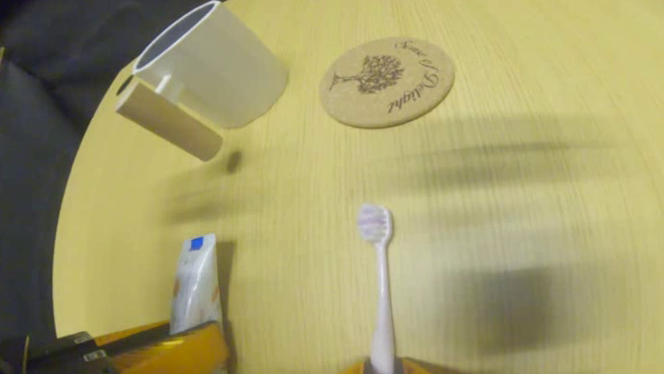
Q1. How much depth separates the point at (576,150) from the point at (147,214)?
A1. roughly 14.0 centimetres

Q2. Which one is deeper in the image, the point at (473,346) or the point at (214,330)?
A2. the point at (214,330)

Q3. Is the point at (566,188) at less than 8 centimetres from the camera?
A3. no

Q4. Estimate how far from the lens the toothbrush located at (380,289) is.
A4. roughly 14.4 centimetres

